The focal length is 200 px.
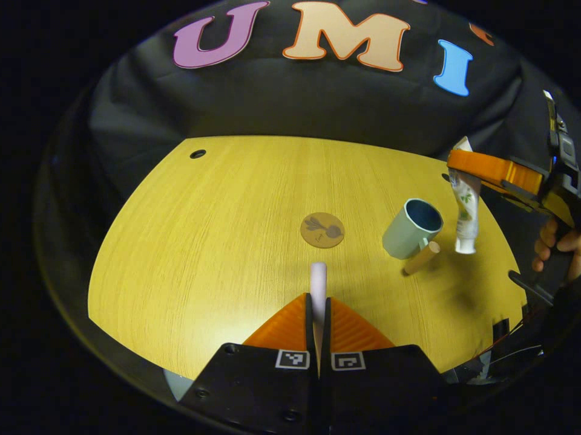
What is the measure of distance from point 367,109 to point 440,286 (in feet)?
1.962

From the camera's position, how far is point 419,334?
19.7 cm

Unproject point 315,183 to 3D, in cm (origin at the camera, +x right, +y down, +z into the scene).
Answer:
(5.7, -9.1, 44.4)

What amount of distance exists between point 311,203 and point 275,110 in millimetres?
387

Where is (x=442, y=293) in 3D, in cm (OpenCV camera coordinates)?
(26.4, 15.7, 24.2)

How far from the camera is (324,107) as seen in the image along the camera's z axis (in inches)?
20.09

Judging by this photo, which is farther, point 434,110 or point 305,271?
point 434,110

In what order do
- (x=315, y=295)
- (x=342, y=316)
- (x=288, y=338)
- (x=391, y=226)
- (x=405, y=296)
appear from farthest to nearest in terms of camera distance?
(x=391, y=226) > (x=405, y=296) > (x=315, y=295) > (x=342, y=316) > (x=288, y=338)

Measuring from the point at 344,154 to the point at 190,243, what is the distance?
498 millimetres

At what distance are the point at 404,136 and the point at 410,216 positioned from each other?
1.529 ft

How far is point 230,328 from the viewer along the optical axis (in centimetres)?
22.1

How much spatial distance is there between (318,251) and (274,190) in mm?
189

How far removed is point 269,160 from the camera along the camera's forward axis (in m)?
0.516

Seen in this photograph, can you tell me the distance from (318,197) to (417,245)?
230 mm

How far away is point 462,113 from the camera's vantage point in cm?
39.4

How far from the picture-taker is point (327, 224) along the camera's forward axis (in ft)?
1.151

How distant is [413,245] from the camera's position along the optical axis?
0.257 meters

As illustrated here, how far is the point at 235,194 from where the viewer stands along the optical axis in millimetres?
414

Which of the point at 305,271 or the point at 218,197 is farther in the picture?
the point at 218,197

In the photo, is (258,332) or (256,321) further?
(256,321)

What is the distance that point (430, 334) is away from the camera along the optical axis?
0.631ft

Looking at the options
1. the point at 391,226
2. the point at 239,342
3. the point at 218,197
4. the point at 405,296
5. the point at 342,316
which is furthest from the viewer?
the point at 218,197

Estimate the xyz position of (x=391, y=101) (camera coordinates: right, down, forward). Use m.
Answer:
(0.301, -0.430, 0.449)
